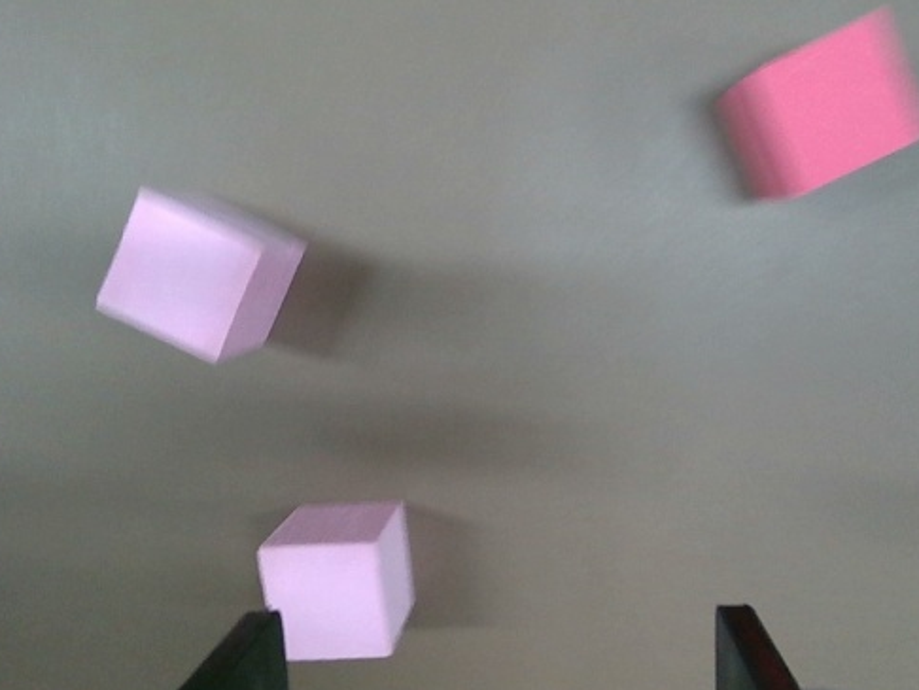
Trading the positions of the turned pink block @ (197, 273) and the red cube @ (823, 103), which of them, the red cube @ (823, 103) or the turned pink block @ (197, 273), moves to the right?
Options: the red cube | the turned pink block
the turned pink block
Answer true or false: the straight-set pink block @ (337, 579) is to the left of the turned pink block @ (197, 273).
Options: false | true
false
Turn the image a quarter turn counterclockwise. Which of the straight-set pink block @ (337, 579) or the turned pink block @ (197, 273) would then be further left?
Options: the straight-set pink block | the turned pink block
the turned pink block
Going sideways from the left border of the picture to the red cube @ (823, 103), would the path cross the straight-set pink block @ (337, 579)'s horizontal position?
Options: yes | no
yes
